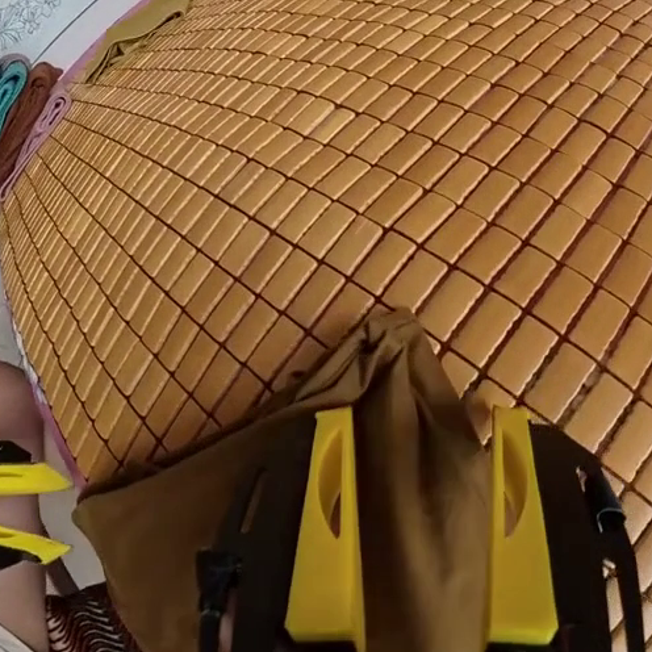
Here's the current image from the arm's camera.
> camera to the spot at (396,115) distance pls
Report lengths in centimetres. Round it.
27 centimetres
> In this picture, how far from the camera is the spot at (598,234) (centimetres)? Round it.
19 centimetres
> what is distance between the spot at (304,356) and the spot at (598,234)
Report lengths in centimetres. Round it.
20 centimetres
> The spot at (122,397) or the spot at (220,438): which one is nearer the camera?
the spot at (220,438)
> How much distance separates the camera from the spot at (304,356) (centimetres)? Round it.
23 centimetres
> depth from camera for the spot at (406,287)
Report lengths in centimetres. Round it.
22 centimetres
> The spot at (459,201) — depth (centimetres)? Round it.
23 centimetres
